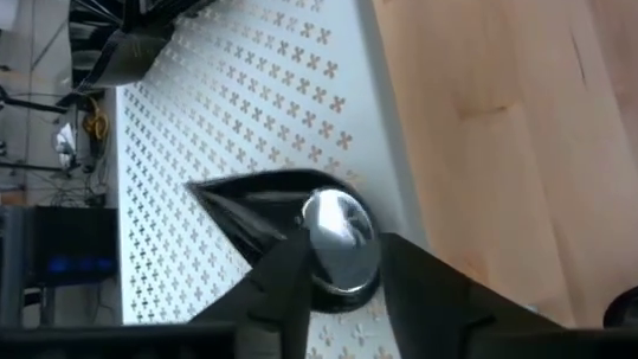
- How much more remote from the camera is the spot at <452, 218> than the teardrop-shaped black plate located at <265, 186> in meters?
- around 0.122 m
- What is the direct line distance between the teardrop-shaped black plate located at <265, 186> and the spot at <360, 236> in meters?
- around 0.047 m
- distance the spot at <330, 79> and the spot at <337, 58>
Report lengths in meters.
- around 0.010 m
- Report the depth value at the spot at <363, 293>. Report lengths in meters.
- around 0.128 m
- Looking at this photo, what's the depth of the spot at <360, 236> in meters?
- around 0.131 m
